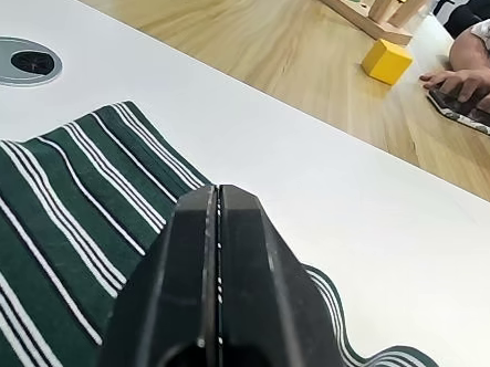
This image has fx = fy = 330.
Edge to edge, how wide is the yellow block at pixel [388, 61], in centimeters?
=> 5.9 centimeters.
Camera distance of the yellow block at pixel [388, 61], in centimeters?
=> 51.0 centimeters.
